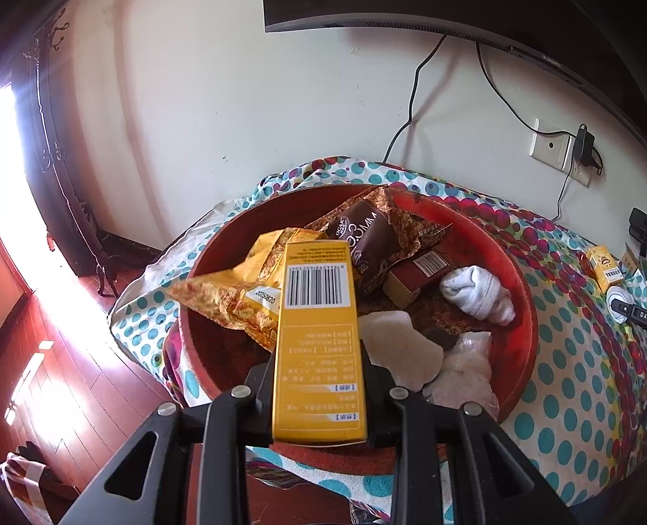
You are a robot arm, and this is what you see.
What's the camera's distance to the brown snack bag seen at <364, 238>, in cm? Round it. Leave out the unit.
22
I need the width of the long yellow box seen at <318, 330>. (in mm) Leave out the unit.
29
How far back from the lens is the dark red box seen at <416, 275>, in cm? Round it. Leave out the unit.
21
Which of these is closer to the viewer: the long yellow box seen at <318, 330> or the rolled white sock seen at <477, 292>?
long yellow box
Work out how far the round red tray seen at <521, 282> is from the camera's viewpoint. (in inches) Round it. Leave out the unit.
7
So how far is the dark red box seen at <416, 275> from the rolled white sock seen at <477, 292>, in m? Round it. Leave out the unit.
0.06
